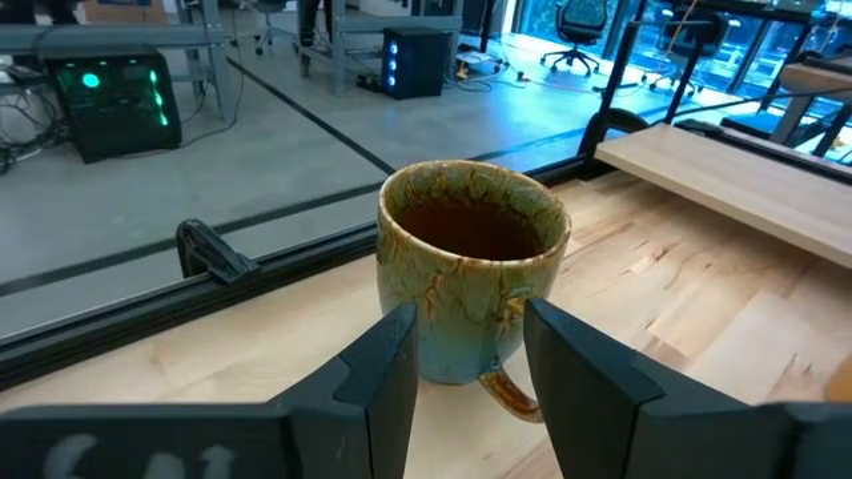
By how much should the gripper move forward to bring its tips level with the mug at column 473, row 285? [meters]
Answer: That'd be 0.07 m.
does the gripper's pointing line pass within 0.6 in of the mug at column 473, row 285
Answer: No.
